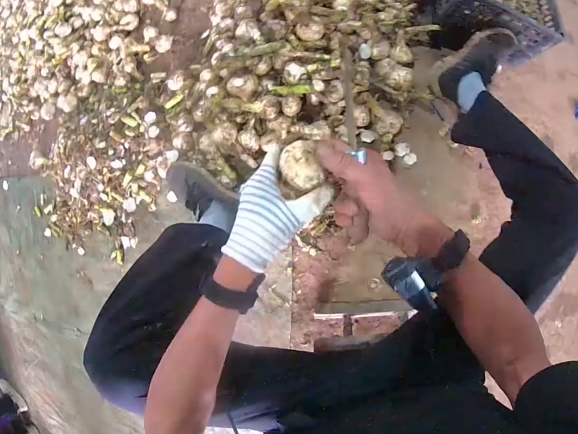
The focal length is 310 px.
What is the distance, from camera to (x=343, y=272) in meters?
0.702

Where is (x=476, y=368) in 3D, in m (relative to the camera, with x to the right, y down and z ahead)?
(0.282, 0.229, 0.355)

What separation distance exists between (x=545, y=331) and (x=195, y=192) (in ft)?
3.628

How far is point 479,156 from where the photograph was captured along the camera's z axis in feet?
2.135

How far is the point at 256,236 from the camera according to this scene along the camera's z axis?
327 mm

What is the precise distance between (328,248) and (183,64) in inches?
24.71

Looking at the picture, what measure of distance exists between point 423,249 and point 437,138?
0.465 meters

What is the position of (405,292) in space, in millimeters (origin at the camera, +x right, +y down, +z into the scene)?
(119, 78, 292)

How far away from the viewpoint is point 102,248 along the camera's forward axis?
784mm

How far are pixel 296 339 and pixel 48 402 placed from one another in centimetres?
133.0

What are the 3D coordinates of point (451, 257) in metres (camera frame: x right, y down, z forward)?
(0.172, 0.043, 0.290)

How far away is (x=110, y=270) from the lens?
788 millimetres

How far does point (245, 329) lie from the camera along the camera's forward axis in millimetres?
732

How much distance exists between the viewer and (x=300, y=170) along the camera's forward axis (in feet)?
1.036

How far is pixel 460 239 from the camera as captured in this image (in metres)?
0.291

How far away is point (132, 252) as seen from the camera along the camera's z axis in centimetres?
76.8

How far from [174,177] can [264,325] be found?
0.417m
